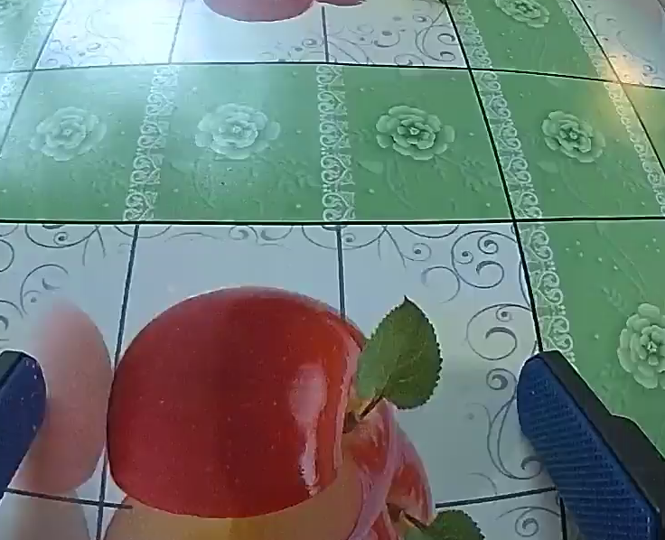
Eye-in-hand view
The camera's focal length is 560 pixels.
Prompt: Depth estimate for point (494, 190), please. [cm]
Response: 14.5

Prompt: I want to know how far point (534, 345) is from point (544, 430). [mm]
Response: 26

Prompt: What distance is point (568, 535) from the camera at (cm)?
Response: 10.4

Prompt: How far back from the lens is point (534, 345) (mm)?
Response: 125

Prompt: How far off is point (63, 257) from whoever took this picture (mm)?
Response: 125

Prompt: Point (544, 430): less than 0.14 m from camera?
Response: Yes

